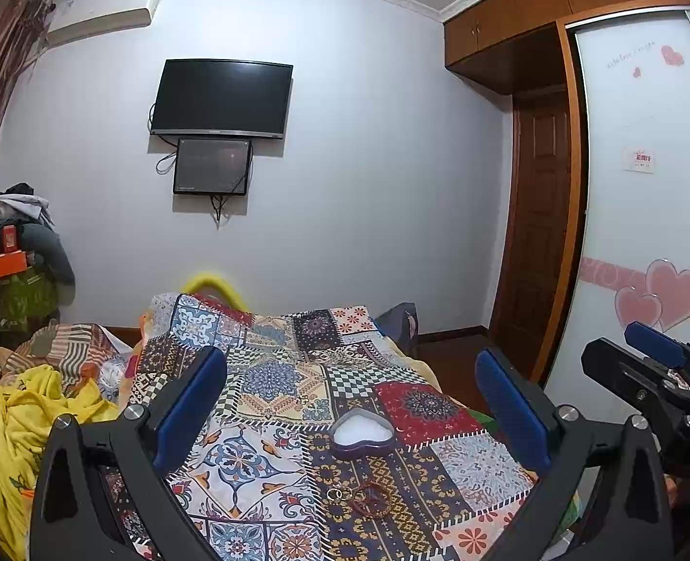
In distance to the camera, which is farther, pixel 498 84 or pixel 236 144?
pixel 498 84

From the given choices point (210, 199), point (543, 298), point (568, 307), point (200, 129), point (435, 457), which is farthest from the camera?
point (543, 298)

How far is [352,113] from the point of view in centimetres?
152.8

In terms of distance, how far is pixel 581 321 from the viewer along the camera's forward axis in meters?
0.96

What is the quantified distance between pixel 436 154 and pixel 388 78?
0.59 m

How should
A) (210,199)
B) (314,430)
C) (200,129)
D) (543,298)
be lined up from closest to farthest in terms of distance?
(314,430)
(200,129)
(210,199)
(543,298)

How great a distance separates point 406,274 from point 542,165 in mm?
1273

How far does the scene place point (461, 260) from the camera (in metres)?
2.06

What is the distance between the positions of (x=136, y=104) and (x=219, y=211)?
82.1 centimetres

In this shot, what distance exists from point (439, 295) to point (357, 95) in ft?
4.76

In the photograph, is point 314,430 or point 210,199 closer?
point 314,430

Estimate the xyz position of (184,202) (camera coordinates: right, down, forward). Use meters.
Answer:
(-0.843, -0.397, 1.359)

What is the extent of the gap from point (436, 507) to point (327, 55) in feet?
6.39

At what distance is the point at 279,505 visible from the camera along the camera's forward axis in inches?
10.50

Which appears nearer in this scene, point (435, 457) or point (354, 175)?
point (435, 457)

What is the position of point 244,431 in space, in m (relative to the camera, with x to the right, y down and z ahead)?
(-0.158, 0.237, 0.405)

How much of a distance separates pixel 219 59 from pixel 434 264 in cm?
185.5

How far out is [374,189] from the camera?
1691 mm

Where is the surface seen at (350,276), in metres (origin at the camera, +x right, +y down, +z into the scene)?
(0.030, -0.026, 1.780)

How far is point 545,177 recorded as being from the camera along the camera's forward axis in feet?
5.36

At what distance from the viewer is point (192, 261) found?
4.765ft

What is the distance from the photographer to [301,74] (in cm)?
136.8

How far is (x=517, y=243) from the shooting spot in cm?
194.1
